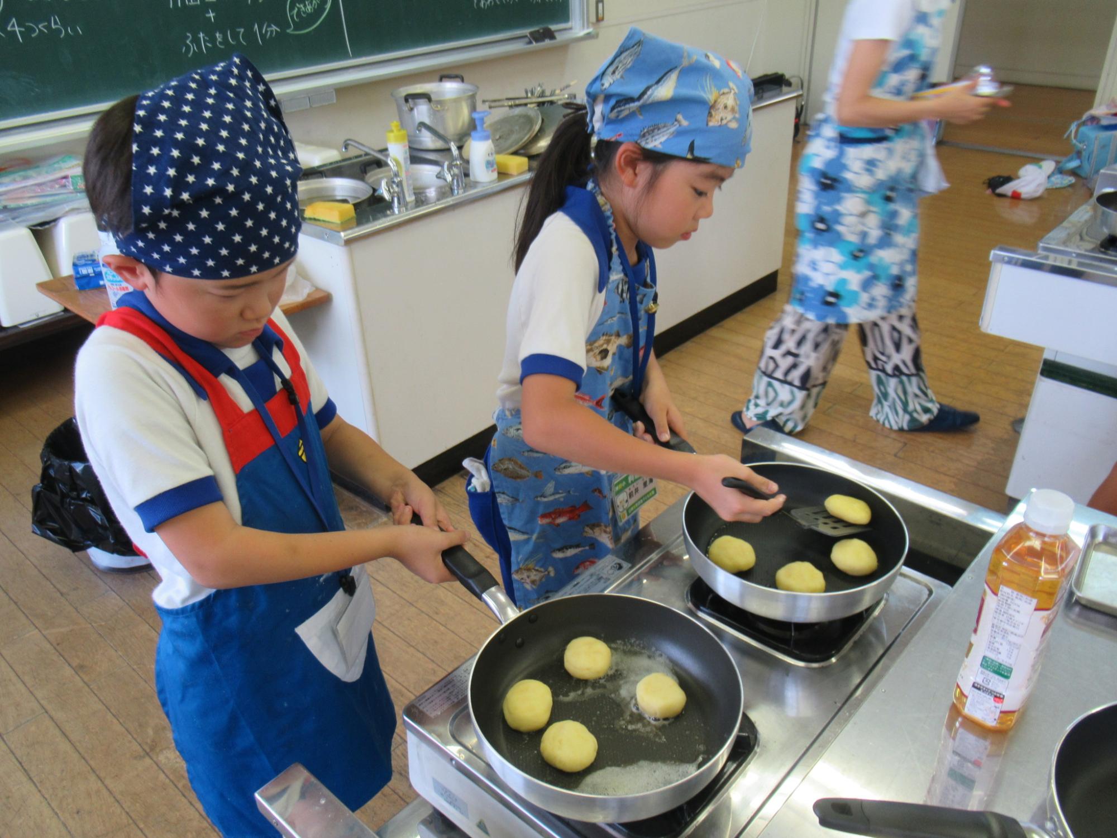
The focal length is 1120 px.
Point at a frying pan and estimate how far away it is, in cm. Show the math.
Location: (603, 704)
Opposite edges: (442, 558), (724, 762)
Size in pixels = √((724 - 442)² + (762 - 558)²) = 348 px
Real size ≈ 36.4 cm
Distance from the camera = focal length · real size / size in pixels = 1120 · 36.4 / 348 = 117.1 cm
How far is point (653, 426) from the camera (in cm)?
161.3
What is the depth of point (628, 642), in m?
1.24
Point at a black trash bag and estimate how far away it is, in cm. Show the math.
Location: (74, 498)
Opposite edges: (48, 436), (106, 552)
Size in pixels = √((106 - 48)² + (552 - 436)²) = 130 px
Real size ≈ 27.4 cm
Distance from the camera = focal length · real size / size in pixels = 1120 · 27.4 / 130 = 236.1 cm
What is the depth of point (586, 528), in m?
1.73
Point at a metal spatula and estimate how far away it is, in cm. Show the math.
Location: (802, 513)
Opposite edges: (721, 479), (867, 531)
Size in pixels = √((867 - 721)² + (531 - 479)²) = 155 px
Real size ≈ 18.7 cm
Distance from the camera = focal length · real size / size in pixels = 1120 · 18.7 / 155 = 135.1 cm
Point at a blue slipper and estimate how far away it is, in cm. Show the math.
Location: (949, 419)
Opposite edges: (909, 428), (978, 415)
Size in pixels = √((978 - 909)² + (428 - 415)²) = 70 px
Real size ≈ 18.5 cm
Distance from the camera = focal length · real size / size in pixels = 1120 · 18.5 / 70 = 296.0 cm
